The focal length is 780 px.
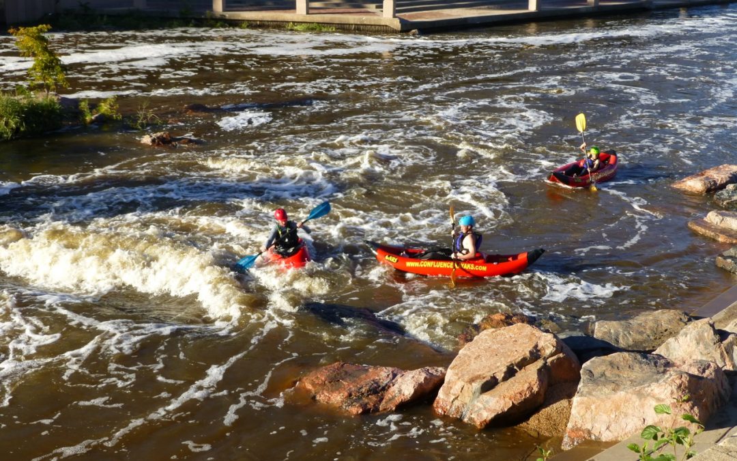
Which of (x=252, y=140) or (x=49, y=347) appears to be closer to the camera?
(x=49, y=347)

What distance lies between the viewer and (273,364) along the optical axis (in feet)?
27.9

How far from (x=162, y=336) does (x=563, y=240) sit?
6637mm

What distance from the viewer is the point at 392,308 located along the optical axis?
1008 cm

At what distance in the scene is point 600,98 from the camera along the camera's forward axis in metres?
22.3

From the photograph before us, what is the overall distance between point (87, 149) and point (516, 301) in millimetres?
10491

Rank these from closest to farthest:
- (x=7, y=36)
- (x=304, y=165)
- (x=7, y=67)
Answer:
(x=304, y=165) < (x=7, y=67) < (x=7, y=36)

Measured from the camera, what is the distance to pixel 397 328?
9.43 meters

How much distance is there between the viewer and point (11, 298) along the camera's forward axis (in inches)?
393

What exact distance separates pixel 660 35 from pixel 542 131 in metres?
17.5

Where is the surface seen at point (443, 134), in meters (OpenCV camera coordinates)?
(1.77, -2.26, 18.34)

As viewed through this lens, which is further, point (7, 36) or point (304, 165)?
point (7, 36)

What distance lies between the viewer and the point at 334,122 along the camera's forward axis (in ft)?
62.8

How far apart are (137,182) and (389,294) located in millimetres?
6579

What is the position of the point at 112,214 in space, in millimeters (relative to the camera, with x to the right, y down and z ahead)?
(-4370, -279, 13305)

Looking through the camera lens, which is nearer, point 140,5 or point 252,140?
point 252,140

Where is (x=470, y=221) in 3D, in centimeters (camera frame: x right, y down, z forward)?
(142, -12, 1086)

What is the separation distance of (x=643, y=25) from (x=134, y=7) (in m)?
22.9

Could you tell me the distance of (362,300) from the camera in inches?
409

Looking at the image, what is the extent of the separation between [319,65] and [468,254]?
636 inches

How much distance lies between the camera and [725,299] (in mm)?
10000

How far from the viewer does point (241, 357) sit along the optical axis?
28.3ft

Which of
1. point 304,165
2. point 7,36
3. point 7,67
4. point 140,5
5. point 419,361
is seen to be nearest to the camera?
point 419,361
